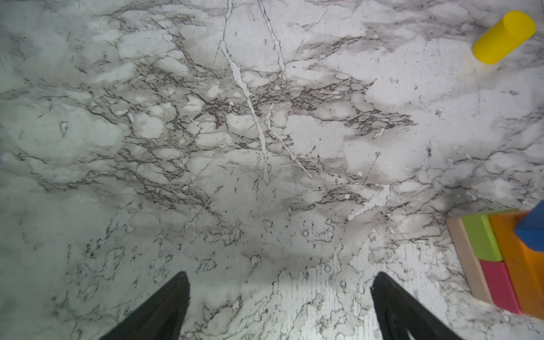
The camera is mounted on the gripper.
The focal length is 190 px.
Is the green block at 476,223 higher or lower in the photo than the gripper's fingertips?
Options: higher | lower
higher
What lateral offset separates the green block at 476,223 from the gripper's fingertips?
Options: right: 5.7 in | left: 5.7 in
right: 5.7 in
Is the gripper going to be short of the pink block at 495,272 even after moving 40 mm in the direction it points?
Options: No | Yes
No
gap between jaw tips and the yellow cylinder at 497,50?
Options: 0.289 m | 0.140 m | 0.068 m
0.289 m
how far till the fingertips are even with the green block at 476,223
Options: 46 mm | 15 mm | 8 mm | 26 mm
46 mm
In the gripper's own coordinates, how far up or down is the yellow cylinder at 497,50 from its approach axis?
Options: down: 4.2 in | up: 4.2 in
up: 4.2 in
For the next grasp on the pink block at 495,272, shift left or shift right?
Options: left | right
right
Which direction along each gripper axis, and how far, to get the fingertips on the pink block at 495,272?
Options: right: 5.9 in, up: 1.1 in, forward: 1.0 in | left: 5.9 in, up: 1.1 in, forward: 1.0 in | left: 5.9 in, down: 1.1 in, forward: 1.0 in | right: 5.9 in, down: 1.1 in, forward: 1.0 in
right: 5.9 in, down: 1.1 in, forward: 1.0 in
